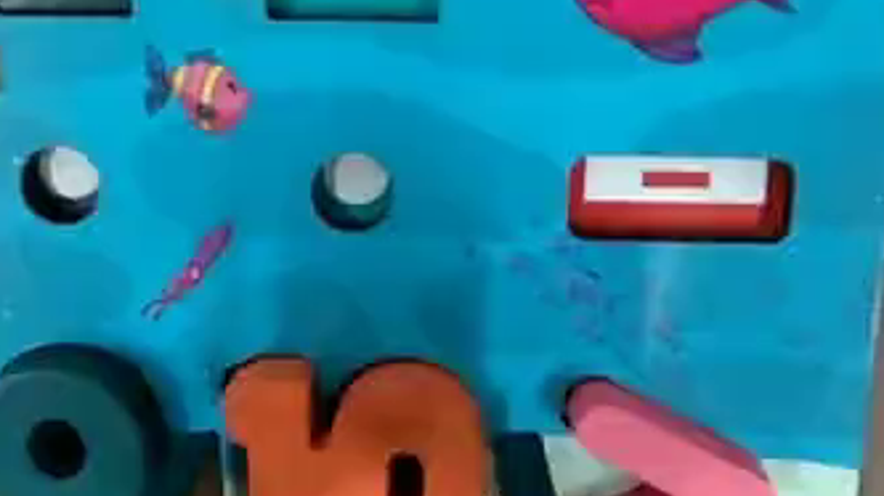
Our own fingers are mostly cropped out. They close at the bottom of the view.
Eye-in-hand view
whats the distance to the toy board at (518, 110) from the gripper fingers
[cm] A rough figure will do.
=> 6 cm
